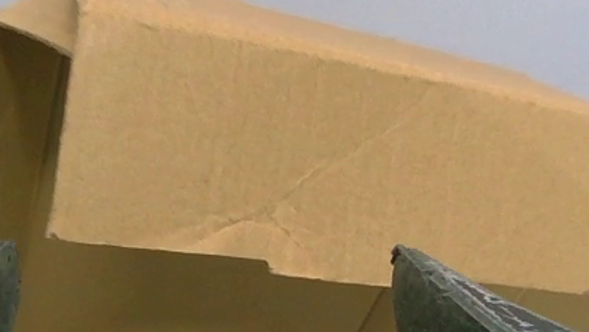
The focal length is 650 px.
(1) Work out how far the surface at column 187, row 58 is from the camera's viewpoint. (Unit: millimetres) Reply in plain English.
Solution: The depth of the surface at column 187, row 58 is 165 mm.
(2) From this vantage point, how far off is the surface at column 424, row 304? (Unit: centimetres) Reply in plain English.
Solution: In camera coordinates, the surface at column 424, row 304 has a depth of 12.6 cm.
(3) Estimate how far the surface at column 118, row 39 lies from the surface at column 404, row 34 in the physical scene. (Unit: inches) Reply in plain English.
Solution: Taking depth into account, the surface at column 404, row 34 and the surface at column 118, row 39 are 24.4 in apart.
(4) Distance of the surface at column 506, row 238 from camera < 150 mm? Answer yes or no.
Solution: no
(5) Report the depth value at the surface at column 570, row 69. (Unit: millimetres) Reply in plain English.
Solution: The surface at column 570, row 69 lies at roughly 894 mm from the camera.
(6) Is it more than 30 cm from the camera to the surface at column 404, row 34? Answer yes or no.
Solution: yes
